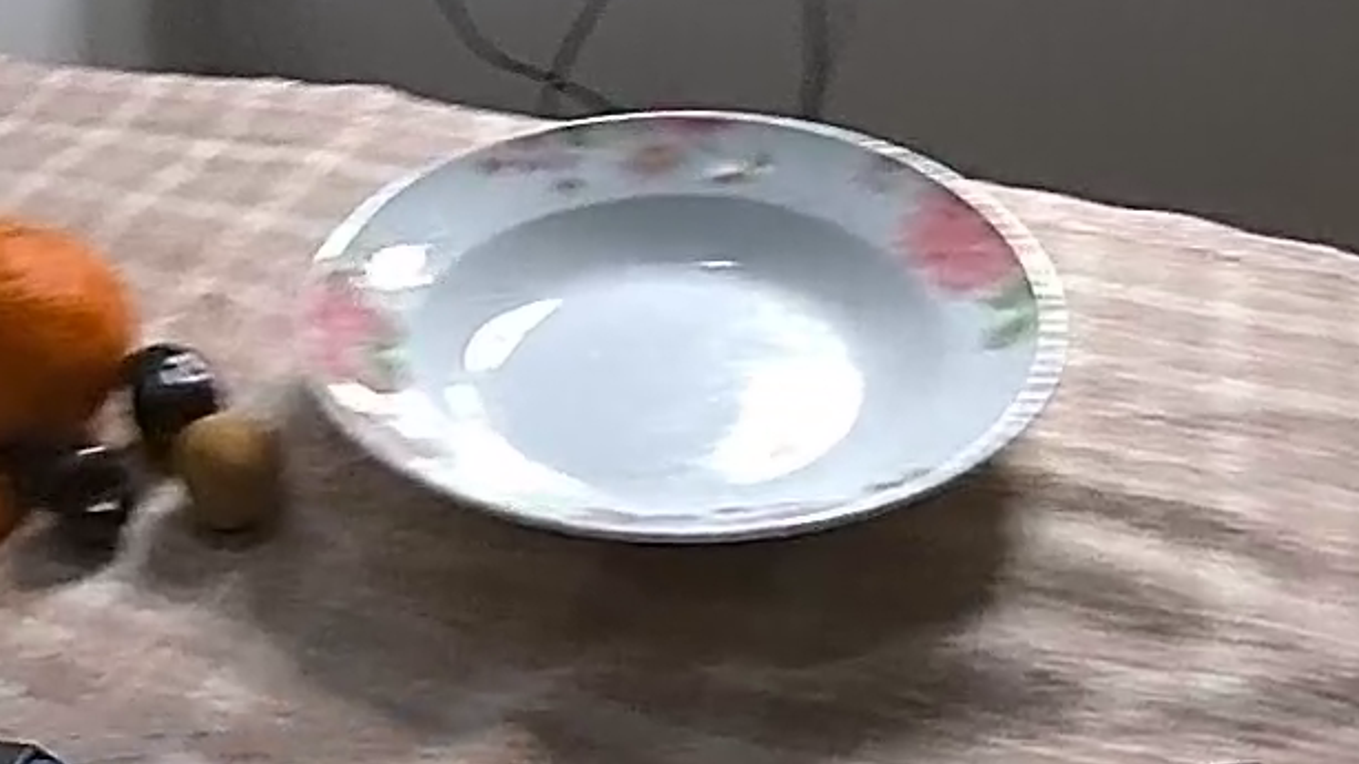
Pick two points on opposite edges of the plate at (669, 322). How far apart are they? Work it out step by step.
Real size ≈ 17.5 cm
Edge pixels: (306, 327), (1065, 327)
Size in the image = 1065 − 306 = 759 px
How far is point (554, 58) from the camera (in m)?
0.74
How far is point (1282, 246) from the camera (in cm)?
39.5
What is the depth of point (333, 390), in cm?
28.8
